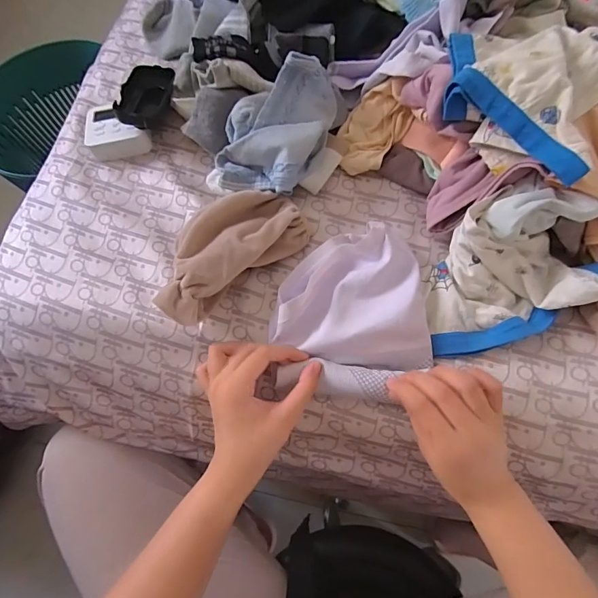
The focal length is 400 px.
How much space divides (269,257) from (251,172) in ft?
0.343

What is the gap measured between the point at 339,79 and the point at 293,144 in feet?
0.498

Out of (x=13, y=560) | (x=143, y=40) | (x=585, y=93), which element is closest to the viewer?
(x=585, y=93)

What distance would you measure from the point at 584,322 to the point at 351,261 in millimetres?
237

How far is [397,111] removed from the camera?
1.535 feet

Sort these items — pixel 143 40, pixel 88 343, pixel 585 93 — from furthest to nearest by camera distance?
1. pixel 143 40
2. pixel 88 343
3. pixel 585 93

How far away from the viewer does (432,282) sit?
0.406 metres

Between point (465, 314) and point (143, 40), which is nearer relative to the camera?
point (465, 314)

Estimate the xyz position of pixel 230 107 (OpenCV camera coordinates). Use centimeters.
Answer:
(-7.5, -21.0, 43.6)

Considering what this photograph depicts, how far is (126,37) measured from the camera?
55.7 cm

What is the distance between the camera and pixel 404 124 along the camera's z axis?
1.533ft

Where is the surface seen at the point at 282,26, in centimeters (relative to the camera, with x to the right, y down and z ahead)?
(-2.1, -34.8, 50.8)

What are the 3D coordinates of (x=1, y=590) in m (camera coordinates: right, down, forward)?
(-0.649, 0.634, 0.867)

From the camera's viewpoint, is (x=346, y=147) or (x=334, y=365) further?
(x=346, y=147)

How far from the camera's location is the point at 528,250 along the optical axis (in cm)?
39.3

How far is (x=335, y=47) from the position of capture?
507mm

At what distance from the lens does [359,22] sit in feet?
1.631

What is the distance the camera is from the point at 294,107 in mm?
425

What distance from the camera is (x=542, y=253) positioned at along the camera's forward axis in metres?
0.405

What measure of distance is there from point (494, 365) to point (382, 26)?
0.432 metres

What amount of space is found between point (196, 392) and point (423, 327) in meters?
0.241

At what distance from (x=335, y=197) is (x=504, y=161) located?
17.3 cm

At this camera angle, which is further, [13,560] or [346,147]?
[13,560]
